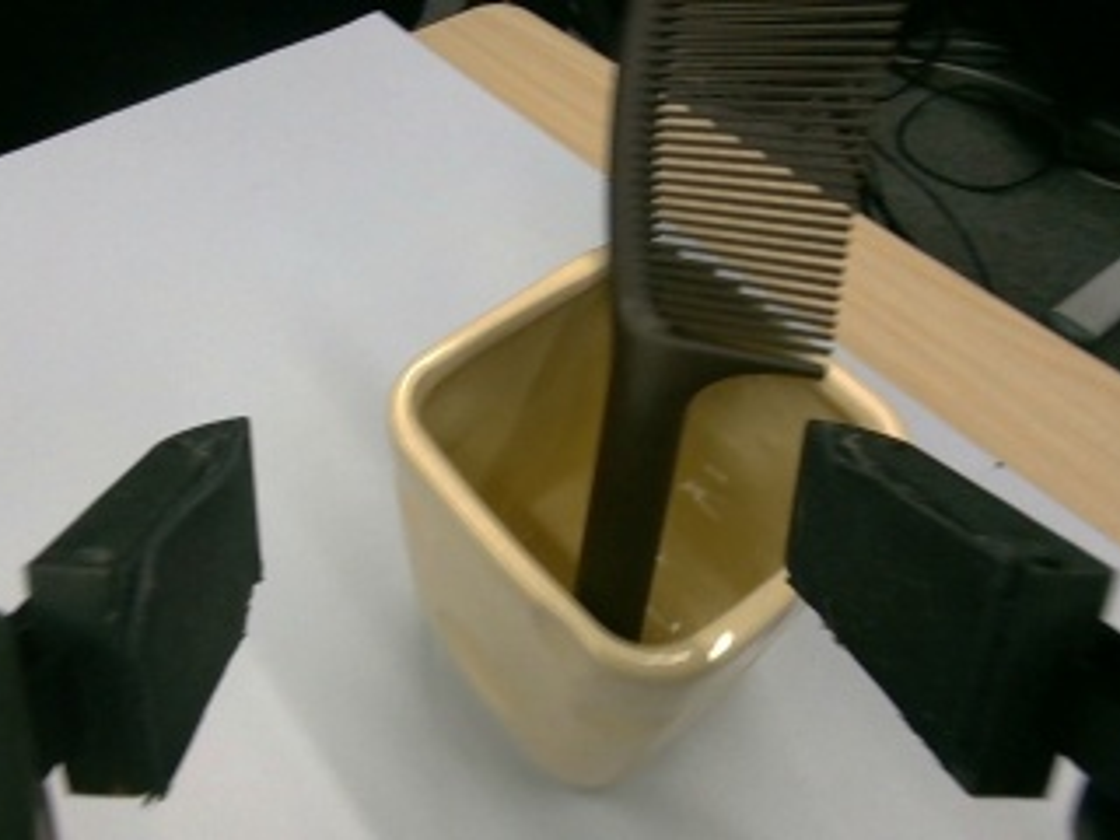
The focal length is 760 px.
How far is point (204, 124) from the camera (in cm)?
39.2
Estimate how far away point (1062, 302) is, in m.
1.120
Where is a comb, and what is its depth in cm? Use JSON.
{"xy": [747, 78], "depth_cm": 14.2}
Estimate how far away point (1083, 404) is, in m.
0.301
